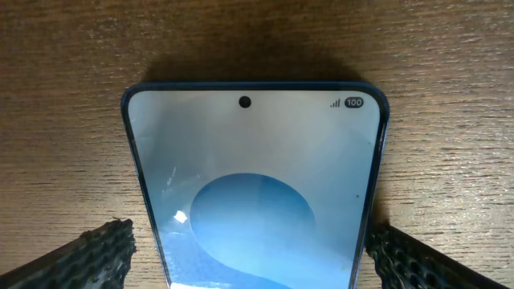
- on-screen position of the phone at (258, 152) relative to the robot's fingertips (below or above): above
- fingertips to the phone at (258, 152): 4 cm
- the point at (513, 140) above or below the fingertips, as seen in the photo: above
